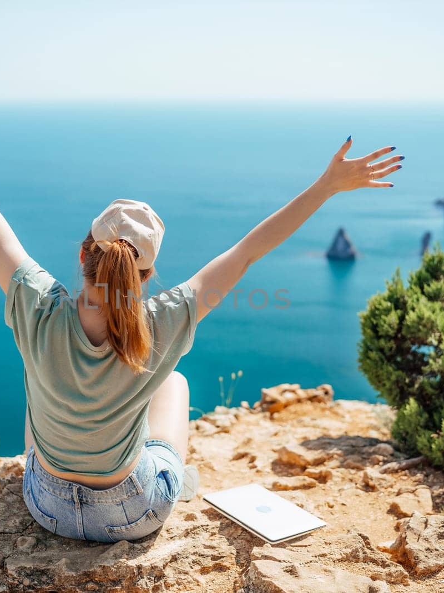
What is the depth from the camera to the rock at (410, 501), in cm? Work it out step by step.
Edges: (389, 508), (432, 501)
True size across the view ~ 19.7 cm
Size in pixels = sqrt((432 - 389)**2 + (508 - 501)**2) = 44 px
Focal length ~ 630 px
Distance from the camera = focal length * true size / size in pixels = 630 * 19.7 / 44 = 282.1 cm
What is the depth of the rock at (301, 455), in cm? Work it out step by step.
Edges: (277, 450), (328, 460)
True size across the view ~ 28.9 cm
Size in pixels = sqrt((328 - 277)**2 + (460 - 450)**2) = 52 px
Distance from the camera = focal length * true size / size in pixels = 630 * 28.9 / 52 = 350.1 cm
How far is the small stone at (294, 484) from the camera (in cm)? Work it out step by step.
Edges: (271, 486), (317, 481)
True size across the view ~ 22.9 cm
Size in pixels = sqrt((317 - 271)**2 + (486 - 481)**2) = 46 px
Distance from the camera = focal length * true size / size in pixels = 630 * 22.9 / 46 = 313.6 cm
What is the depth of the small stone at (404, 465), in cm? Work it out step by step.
Edges: (378, 470), (425, 460)
True size across the view ~ 25.1 cm
Size in pixels = sqrt((425 - 378)**2 + (470 - 460)**2) = 48 px
Distance from the camera = focal length * true size / size in pixels = 630 * 25.1 / 48 = 329.4 cm
